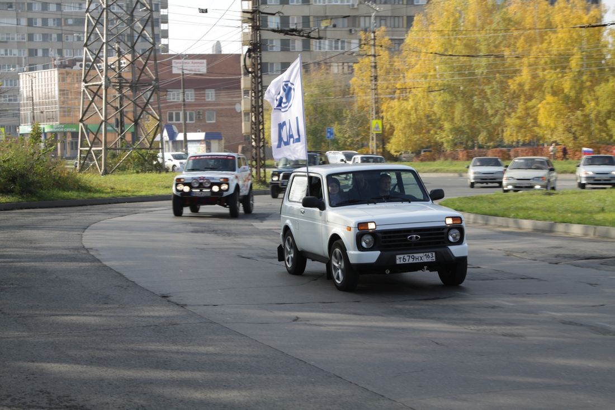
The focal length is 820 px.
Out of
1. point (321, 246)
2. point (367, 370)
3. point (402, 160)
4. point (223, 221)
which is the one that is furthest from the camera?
point (402, 160)

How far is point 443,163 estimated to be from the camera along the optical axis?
68.1 meters

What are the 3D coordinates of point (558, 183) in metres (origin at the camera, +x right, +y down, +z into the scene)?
(13.39, -1.16, 43.72)

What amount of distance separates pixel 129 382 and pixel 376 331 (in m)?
2.71

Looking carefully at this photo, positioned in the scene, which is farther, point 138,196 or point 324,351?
point 138,196

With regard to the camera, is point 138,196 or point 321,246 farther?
point 138,196

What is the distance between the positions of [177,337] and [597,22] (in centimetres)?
5848

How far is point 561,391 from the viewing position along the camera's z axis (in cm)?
570

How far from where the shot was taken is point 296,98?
47.1 ft

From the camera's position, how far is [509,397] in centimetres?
555

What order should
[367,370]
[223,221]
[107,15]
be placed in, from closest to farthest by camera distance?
[367,370]
[223,221]
[107,15]

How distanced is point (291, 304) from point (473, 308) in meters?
2.10

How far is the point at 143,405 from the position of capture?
215 inches

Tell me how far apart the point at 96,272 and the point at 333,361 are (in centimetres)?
655

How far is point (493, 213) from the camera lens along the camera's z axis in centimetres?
2141

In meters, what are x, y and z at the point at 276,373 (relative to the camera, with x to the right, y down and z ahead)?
(-0.24, 1.29, 6.27)

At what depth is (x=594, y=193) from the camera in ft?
86.8

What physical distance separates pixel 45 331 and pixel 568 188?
3250 cm

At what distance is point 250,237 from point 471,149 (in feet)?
194

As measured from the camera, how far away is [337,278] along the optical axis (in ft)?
34.7

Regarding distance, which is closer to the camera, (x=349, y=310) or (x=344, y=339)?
(x=344, y=339)

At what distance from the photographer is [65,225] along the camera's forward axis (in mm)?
21047

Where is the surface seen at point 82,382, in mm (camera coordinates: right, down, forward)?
(-1654, 1306, 6031)
